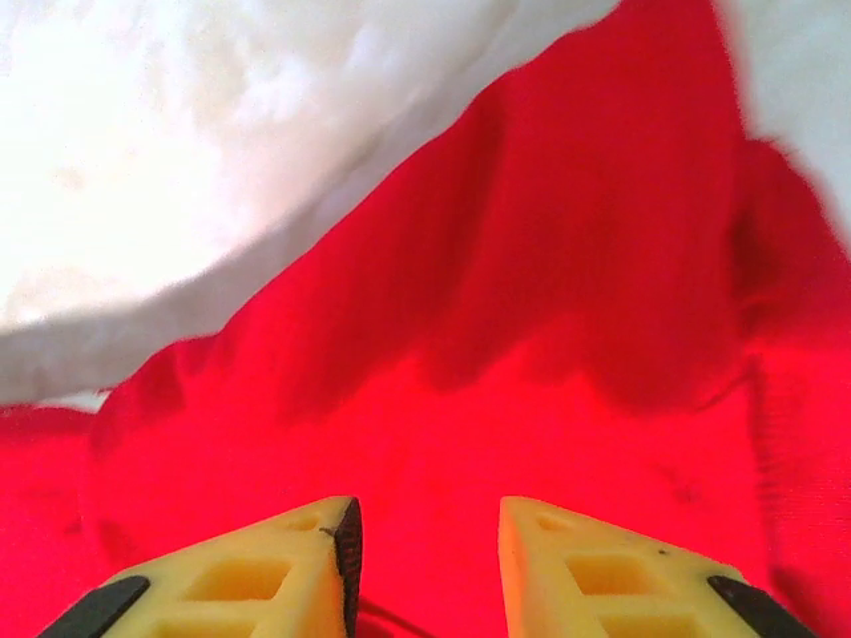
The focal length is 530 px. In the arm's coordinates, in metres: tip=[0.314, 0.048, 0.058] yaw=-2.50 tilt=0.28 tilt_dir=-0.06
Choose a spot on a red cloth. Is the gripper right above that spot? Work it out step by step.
Red cloth: at (583, 311)
Going straight down, the gripper lands at: (458, 435)
Gap right in the image ≈ 0.027 m
Gap up in the image ≈ 0.031 m
Image right, in the arm's axes = (cos(yaw), sin(yaw)) = (cos(-2.50), sin(-2.50)) = (-0.801, -0.598)
Image up, in the arm's axes = (-sin(yaw), cos(yaw)) = (0.598, -0.801)
Move = gap right * image right + gap up * image up = 0.027 * (-0.801, -0.598) + 0.031 * (0.598, -0.801) = (-0.003, -0.041) m
New position = tip + move = (0.314, 0.048) + (-0.003, -0.041) = (0.311, 0.007) m
Distance to move = sqrt((-0.003)^2 + (-0.041)^2) = 0.041 m
Lined up (within 0.02 m)? 0.041 >= 0.02, so no
